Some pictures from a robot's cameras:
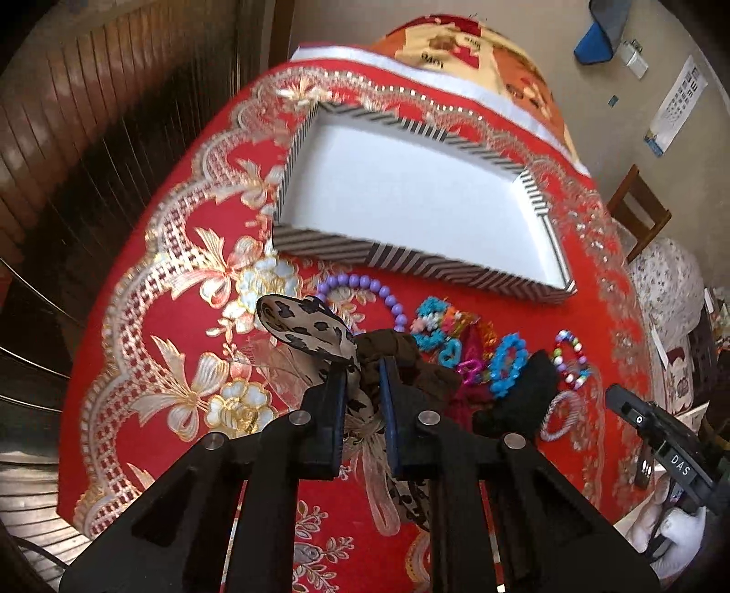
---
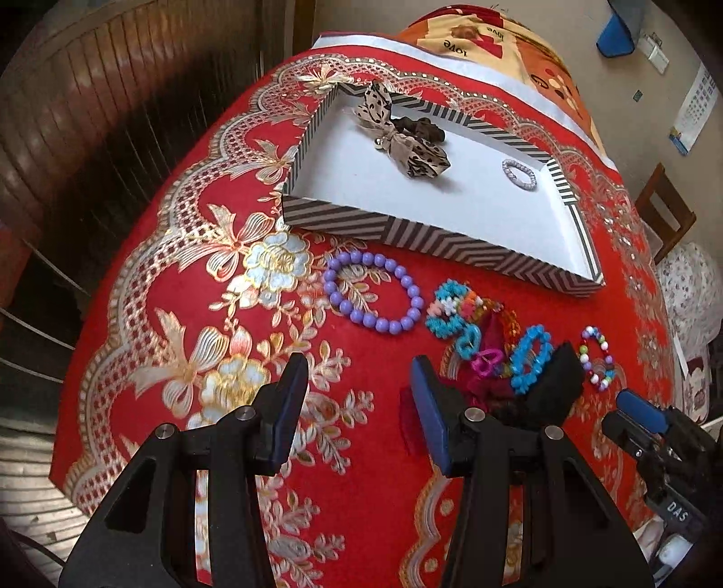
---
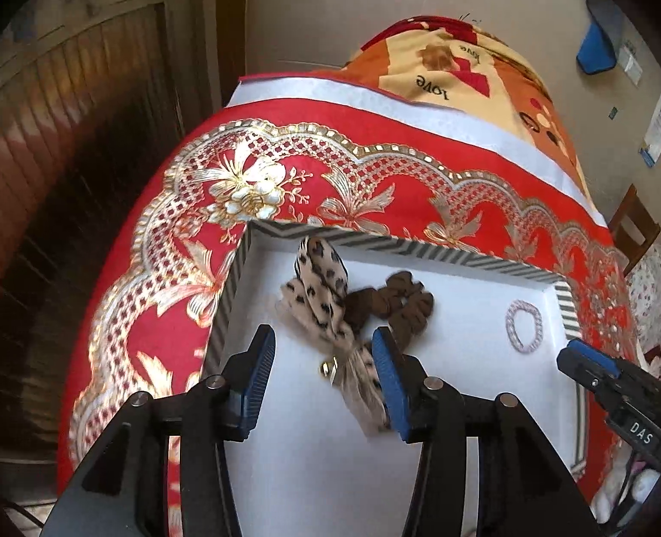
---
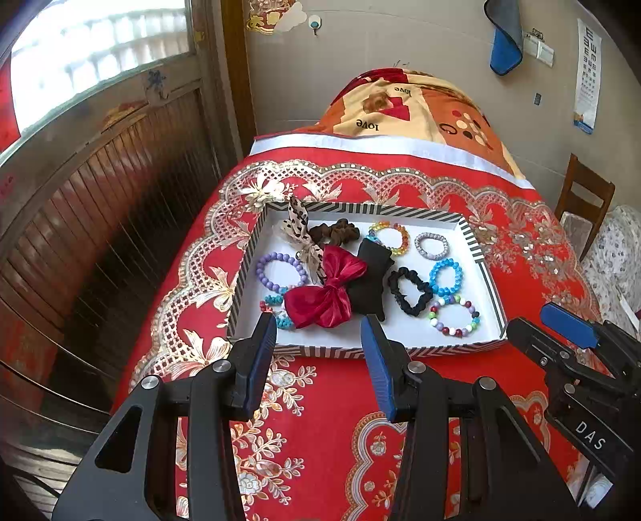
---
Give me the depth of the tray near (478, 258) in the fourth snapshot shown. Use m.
About 0.309 m
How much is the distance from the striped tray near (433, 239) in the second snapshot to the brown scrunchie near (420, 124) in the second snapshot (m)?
About 0.177 m
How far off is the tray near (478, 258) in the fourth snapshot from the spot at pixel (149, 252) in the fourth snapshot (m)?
About 0.600 m
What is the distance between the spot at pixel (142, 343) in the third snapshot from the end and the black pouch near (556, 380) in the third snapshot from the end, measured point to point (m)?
About 0.321 m
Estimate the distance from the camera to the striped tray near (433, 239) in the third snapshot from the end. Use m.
About 0.202 m
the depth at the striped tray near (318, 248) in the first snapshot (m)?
About 0.217 m
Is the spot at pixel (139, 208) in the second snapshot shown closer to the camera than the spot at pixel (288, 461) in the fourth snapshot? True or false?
False
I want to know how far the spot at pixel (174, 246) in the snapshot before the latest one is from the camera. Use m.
About 0.199 m
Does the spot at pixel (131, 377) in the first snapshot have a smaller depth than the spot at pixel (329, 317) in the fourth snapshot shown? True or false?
True
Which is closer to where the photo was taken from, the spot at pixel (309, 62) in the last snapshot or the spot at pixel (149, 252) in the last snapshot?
The spot at pixel (149, 252) in the last snapshot
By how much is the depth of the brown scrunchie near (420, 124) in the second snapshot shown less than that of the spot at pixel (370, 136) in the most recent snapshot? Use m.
0.199 m
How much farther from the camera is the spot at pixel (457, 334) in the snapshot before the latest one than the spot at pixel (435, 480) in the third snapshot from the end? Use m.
0.039 m
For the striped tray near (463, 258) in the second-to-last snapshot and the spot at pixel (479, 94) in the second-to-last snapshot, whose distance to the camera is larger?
The spot at pixel (479, 94) in the second-to-last snapshot
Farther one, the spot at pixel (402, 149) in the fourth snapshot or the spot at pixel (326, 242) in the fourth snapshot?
The spot at pixel (402, 149) in the fourth snapshot
